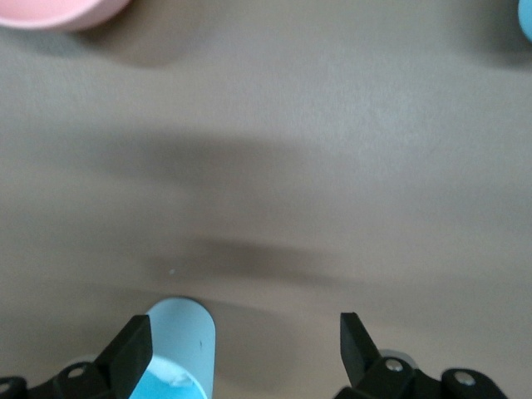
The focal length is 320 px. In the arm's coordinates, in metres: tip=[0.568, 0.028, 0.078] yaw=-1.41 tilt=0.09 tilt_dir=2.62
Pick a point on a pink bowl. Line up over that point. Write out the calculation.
Pink bowl: at (22, 14)
Where the gripper would land: (258, 260)
Gap right in the picture ~ -0.140 m
Gap up in the picture ~ 0.167 m
Picture right, in the arm's axes = (cos(yaw), sin(yaw)) = (cos(-1.41), sin(-1.41)) = (0.160, -0.987)
Picture up, in the arm's axes = (-sin(yaw), cos(yaw)) = (0.987, 0.160)
Move = gap right * picture right + gap up * picture up = -0.140 * (0.160, -0.987) + 0.167 * (0.987, 0.160) = (0.142, 0.165) m
New position = tip + move = (0.568, 0.028) + (0.142, 0.165) = (0.710, 0.193) m
Length of the move = sqrt(0.142**2 + 0.165**2) = 0.218 m
Already lined up (within 0.02 m)? 0.218 >= 0.02, so no
